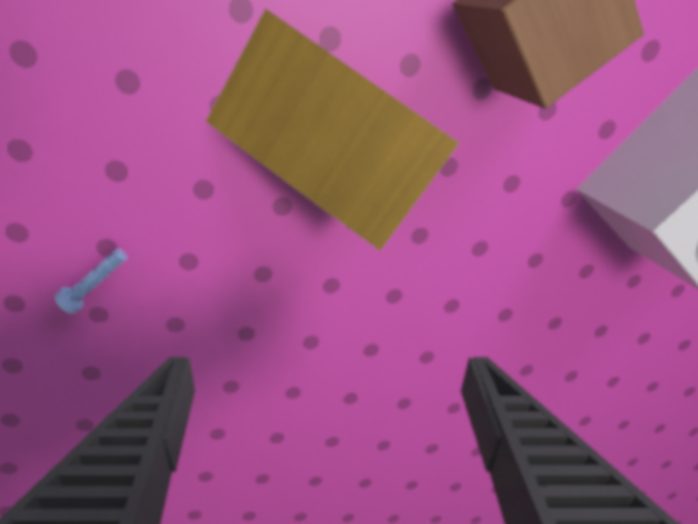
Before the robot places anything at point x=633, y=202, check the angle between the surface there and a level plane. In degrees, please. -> 90
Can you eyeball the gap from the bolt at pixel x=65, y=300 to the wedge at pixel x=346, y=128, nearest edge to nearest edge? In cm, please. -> 6
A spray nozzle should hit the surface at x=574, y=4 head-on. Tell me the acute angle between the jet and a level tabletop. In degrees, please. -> 90
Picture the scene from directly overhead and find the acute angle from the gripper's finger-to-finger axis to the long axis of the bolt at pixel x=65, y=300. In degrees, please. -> 38
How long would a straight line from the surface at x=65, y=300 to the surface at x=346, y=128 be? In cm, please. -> 13
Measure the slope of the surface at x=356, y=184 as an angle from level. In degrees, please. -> 35
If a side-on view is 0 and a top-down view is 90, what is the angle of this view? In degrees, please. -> 58
